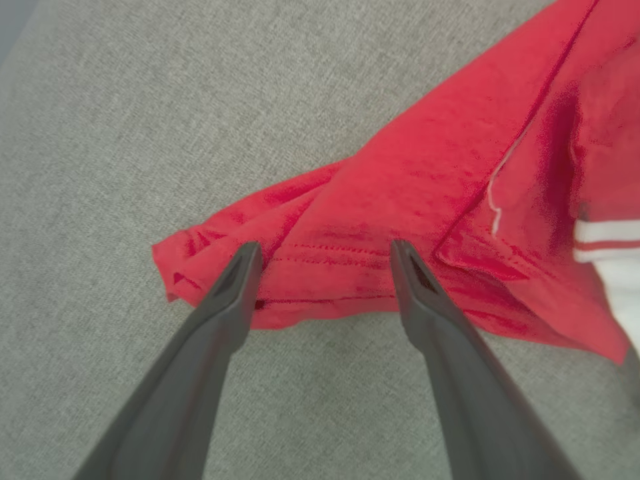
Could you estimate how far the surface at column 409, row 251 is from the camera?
Close to 0.096 m.
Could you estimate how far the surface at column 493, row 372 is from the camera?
Close to 0.063 m.
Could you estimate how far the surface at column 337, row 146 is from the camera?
Close to 0.135 m.
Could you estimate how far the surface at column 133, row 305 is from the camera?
Close to 0.147 m.
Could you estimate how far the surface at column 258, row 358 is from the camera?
Close to 0.142 m.
